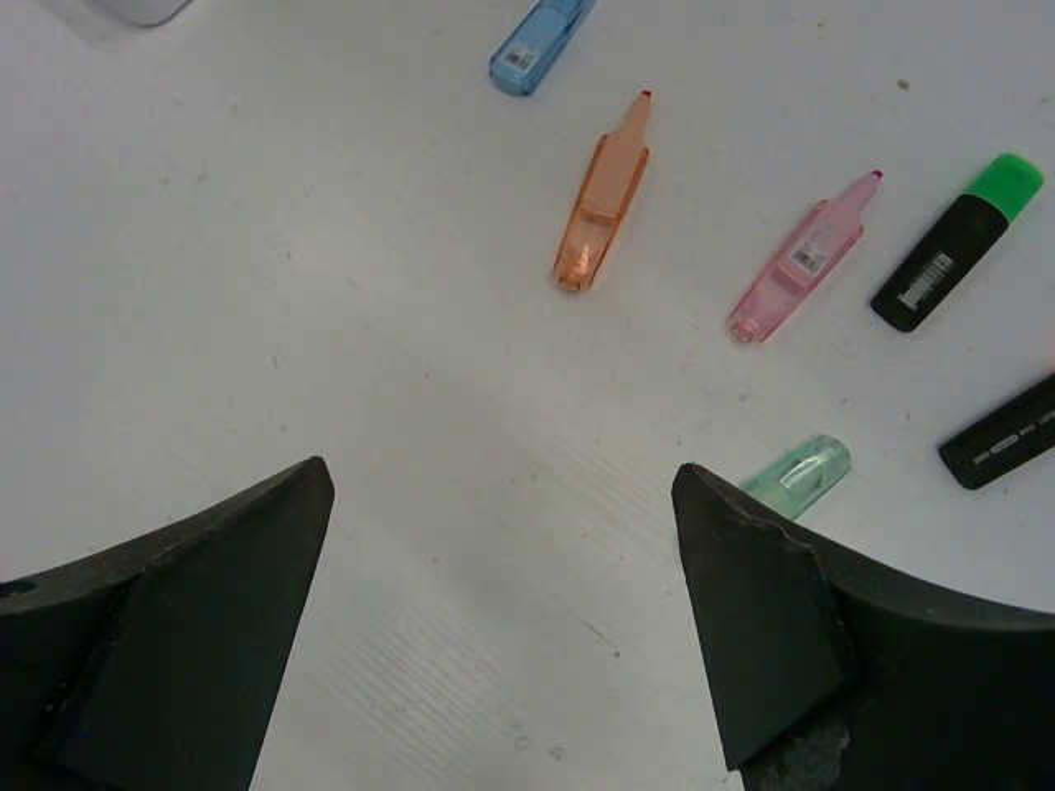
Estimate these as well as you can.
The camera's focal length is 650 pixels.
Q: What's the pink marker at (829, 229)'s width?
A. 2.5 centimetres B. 0.5 centimetres C. 1.5 centimetres D. 0.9 centimetres
A: A.
Q: What's the orange marker at (620, 157)'s width?
A. 2.5 centimetres B. 10.7 centimetres C. 5.2 centimetres
A: A.
Q: need distance the blue marker at (521, 61) to the orange marker at (620, 157)
A. 3.9 centimetres B. 7.4 centimetres
A: B.
Q: The blue marker at (521, 61) — depth?
A. 155.4 centimetres B. 33.2 centimetres C. 71.9 centimetres D. 15.4 centimetres
A: B.
Q: Where along the depth axis is the orange marker at (620, 157), counting from the camera?
A. 58.9 centimetres B. 17.6 centimetres C. 32.2 centimetres D. 107.7 centimetres
A: C.
